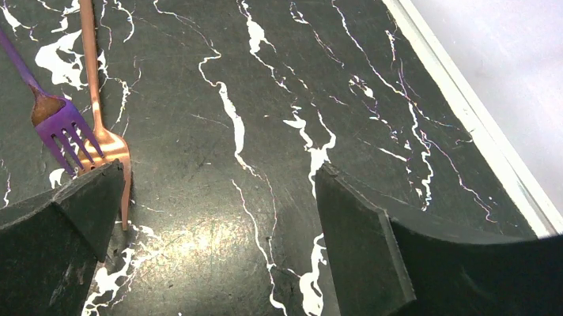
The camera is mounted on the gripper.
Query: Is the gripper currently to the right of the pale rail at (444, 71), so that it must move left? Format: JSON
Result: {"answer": false}
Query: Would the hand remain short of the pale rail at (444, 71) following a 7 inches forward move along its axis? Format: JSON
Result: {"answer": false}
